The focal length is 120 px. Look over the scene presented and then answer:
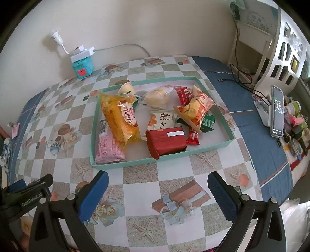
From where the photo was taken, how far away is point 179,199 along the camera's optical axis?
18.5 cm

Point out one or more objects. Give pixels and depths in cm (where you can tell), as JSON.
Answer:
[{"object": "stand", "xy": [264, 113]}, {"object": "bun", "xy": [158, 97], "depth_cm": 25.1}, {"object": "shallow teal tray", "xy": [219, 144], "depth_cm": 21.7}, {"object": "orange-red bag", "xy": [196, 108], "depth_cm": 20.6}, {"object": "yellow cake bag", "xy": [121, 118], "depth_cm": 19.0}, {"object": "red box", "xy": [166, 140], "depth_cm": 19.7}]

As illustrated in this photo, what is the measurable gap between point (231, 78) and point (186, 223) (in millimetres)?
523

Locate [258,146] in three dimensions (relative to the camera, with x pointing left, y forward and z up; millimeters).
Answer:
(-270, 232, -27)

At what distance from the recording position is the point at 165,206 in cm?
18.0

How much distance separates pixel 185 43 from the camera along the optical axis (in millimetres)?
430

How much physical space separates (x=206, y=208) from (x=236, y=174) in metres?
0.098

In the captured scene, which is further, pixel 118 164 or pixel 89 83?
pixel 89 83

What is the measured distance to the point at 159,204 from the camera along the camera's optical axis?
0.598ft

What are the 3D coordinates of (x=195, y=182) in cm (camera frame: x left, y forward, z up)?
(-7.0, 20.2, -8.6)

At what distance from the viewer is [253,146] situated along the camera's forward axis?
234 millimetres

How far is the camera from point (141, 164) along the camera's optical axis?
0.223m

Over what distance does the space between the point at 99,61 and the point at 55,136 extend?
40.2 cm

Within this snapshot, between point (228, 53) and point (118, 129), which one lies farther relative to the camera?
point (228, 53)

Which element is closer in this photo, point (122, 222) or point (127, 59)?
point (122, 222)

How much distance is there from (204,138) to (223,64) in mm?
481

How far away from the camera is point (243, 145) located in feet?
0.776

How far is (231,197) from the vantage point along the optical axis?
0.062 metres
